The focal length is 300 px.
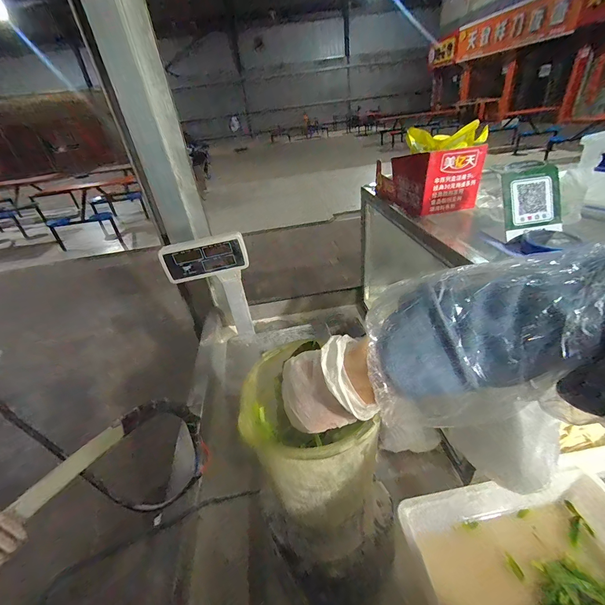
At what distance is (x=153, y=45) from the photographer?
79.5 centimetres

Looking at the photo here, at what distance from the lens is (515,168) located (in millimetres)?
517

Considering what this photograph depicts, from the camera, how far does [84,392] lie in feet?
6.629

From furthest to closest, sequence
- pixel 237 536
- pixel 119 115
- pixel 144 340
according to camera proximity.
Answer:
pixel 144 340, pixel 119 115, pixel 237 536

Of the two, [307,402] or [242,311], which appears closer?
[307,402]

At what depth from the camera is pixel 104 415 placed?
1820 millimetres

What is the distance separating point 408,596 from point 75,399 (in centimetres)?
222.3

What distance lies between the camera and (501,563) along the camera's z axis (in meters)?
0.503

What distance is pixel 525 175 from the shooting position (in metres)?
0.501

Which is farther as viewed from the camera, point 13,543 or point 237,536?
point 237,536

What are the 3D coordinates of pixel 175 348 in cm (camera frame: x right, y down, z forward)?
(-106.7, 38.6, 253.1)

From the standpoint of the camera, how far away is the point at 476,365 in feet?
0.702

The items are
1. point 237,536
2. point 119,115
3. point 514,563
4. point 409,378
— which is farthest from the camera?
point 119,115

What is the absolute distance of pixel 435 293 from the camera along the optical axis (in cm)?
22.9

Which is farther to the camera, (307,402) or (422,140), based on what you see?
(422,140)

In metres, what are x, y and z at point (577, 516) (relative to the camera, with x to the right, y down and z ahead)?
(0.488, 0.380, 0.535)

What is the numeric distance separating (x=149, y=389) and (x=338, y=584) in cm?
197.1

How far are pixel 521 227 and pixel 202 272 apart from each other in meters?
0.709

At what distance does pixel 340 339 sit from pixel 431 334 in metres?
0.078

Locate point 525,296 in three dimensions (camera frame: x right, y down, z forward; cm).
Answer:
(14.2, -0.4, 19.1)

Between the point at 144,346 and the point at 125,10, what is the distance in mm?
2153

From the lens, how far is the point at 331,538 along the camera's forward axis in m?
0.359

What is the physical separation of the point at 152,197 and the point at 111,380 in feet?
5.566
